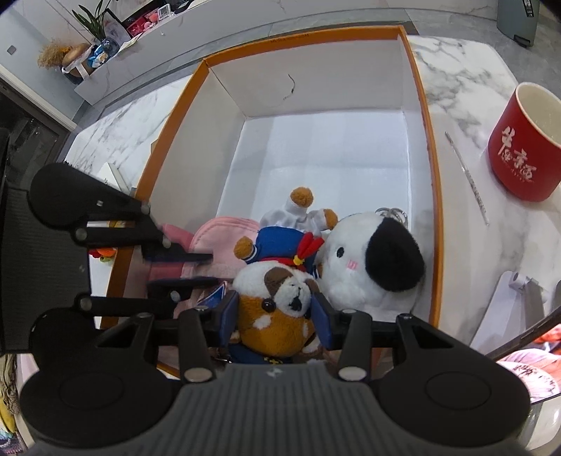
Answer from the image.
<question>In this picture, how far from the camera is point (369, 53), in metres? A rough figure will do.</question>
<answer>0.20</answer>
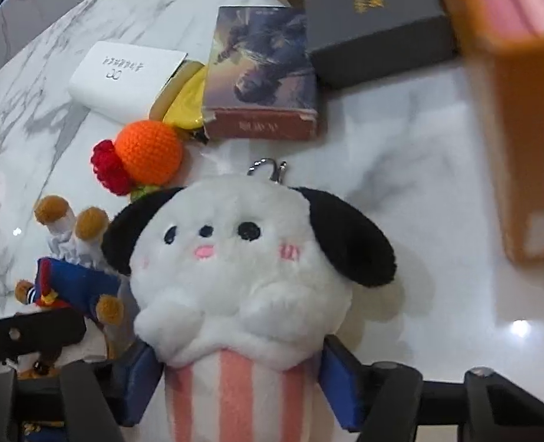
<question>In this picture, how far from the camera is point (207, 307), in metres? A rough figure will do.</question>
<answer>0.12</answer>
